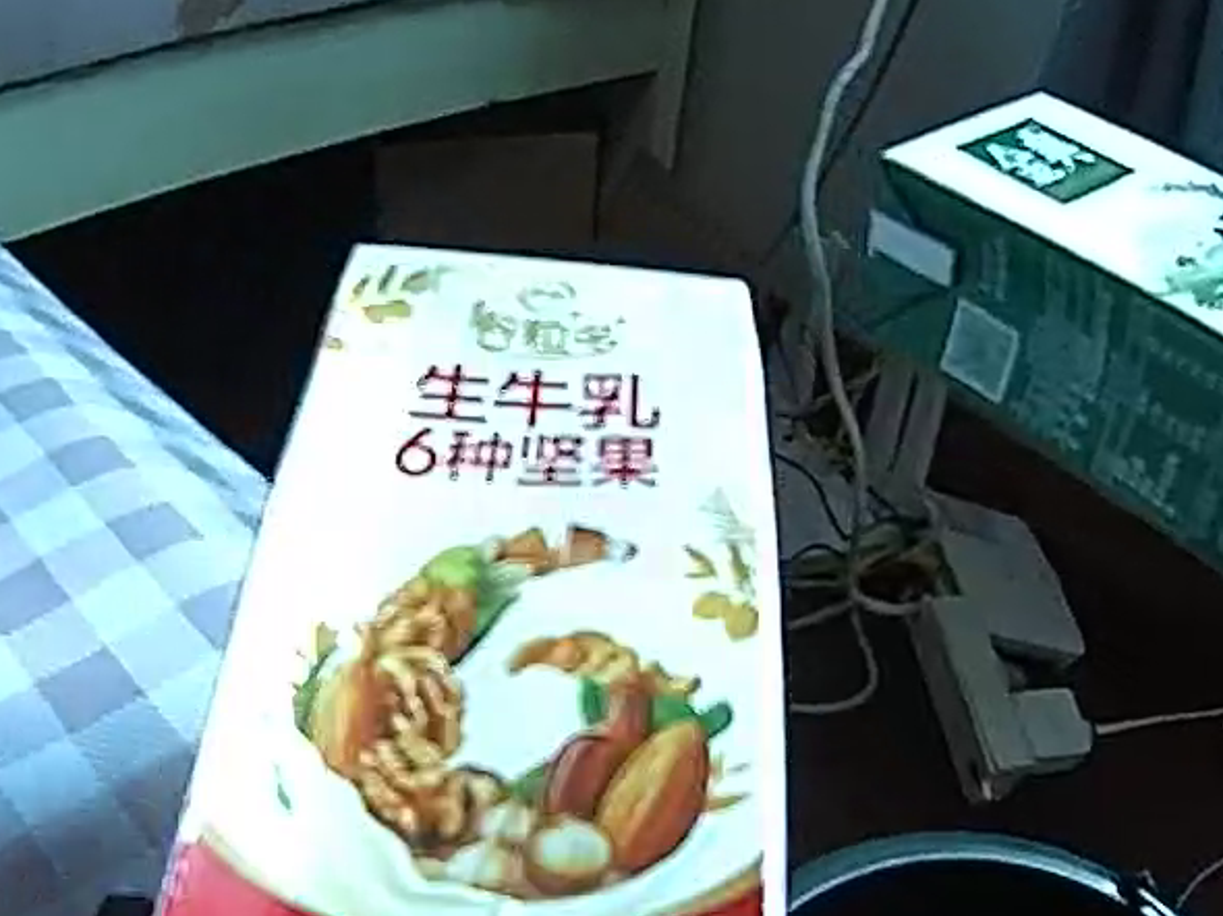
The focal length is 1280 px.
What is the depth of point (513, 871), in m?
0.10
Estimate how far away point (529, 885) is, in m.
0.10
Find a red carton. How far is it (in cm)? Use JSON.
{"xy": [494, 734], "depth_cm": 10.9}
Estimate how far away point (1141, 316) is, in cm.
16.4
